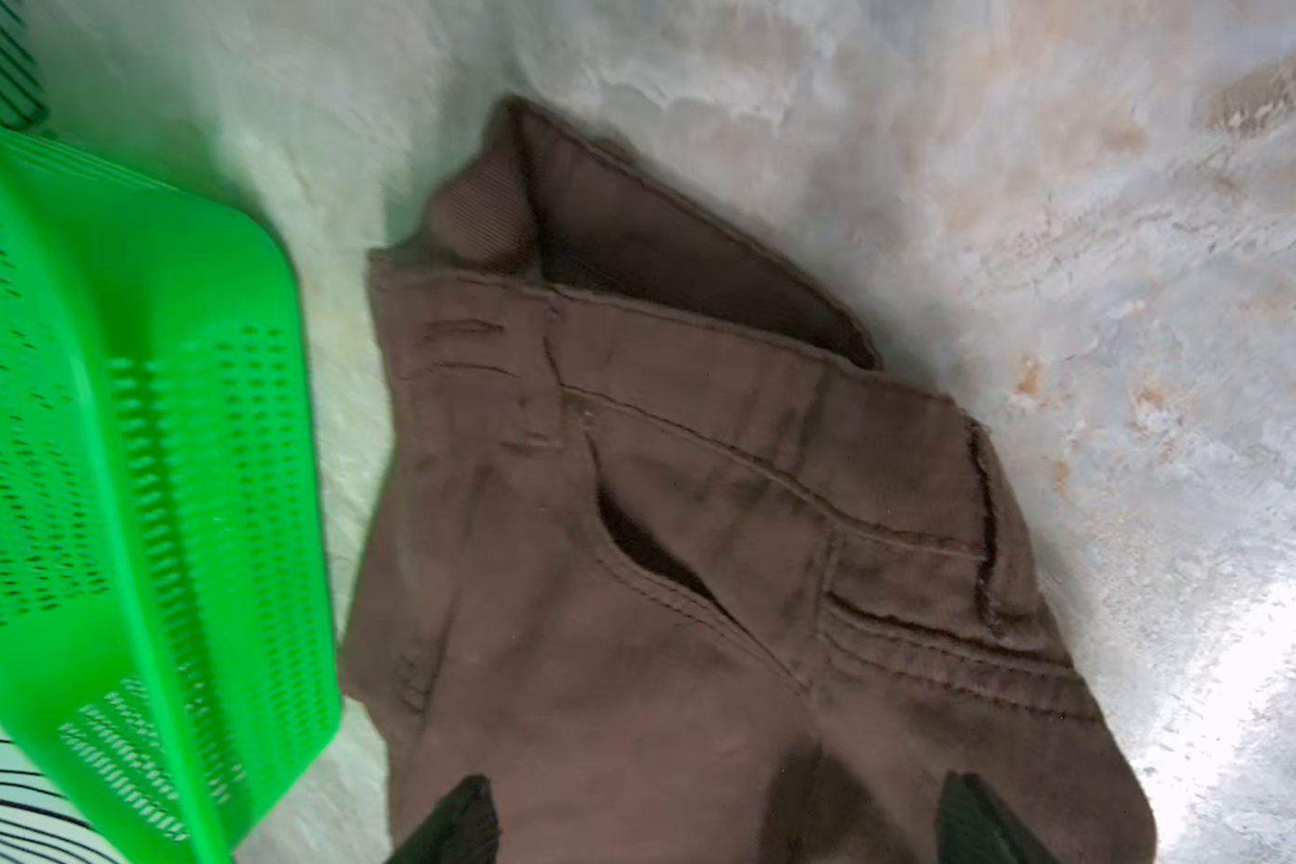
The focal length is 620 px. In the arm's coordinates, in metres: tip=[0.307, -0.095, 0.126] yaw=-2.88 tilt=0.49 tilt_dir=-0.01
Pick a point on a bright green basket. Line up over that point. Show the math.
Bright green basket: at (52, 317)
Where the gripper would land: (831, 595)
Offset right in the image ≈ -0.231 m
Offset up in the image ≈ 0.053 m
Image right, in the arm's axes = (cos(yaw), sin(yaw)) = (cos(-2.88), sin(-2.88)) = (-0.966, -0.259)
Image up, in the arm's axes = (-sin(yaw), cos(yaw)) = (0.259, -0.966)
Move = offset right × image right + offset up × image up = -0.231 × (-0.966, -0.259) + 0.053 × (0.259, -0.966) = (0.237, 0.009) m
Goal = tip + move = (0.307, -0.095) + (0.237, 0.009) = (0.544, -0.086) m
Length of the move = √(0.237² + 0.009²) = 0.237 m
Lined up before moving (within 0.02 m)? 0.237 ≥ 0.02, so no
